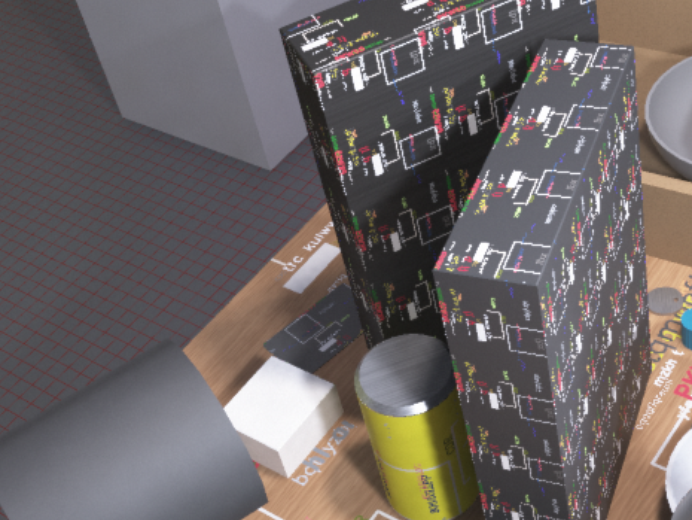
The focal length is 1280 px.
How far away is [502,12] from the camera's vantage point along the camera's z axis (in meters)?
0.72

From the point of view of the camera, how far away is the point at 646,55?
45.80 inches

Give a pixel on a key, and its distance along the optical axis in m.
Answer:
[665, 301], 0.947 m

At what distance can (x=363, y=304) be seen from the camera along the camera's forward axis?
2.827 ft

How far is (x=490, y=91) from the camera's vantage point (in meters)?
0.75

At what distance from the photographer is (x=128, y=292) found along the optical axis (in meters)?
2.07

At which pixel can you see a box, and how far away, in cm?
[283,414], 90.4 cm

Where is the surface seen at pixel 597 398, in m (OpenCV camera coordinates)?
(0.149, 0.082, 0.754)

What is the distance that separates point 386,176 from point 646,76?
0.47 m

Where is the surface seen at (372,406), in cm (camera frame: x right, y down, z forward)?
(1.6, 8.8, 78.0)

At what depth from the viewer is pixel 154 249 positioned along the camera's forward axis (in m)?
2.13

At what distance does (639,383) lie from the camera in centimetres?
87.0

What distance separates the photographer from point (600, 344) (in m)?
0.74
